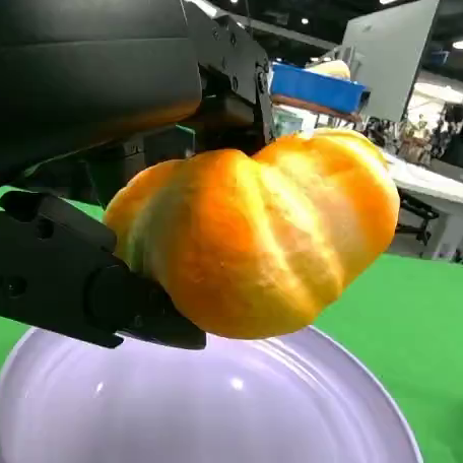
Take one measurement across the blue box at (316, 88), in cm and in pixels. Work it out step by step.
True size ≈ 7.2 cm
Edges: (312, 103), (320, 75)
Size in pixels = √((320 − 312)² + (103 − 75)²) = 29 px
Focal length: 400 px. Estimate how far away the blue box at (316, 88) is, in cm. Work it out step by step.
Distance = focal length × true size ÷ size in pixels = 400 × 7.2 ÷ 29 = 99.3 cm
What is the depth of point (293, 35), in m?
5.37
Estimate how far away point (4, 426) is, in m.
0.15
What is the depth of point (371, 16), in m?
1.45
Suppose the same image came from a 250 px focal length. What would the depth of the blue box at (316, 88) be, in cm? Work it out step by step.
Distance = focal length × true size ÷ size in pixels = 250 × 7.2 ÷ 29 = 62.1 cm
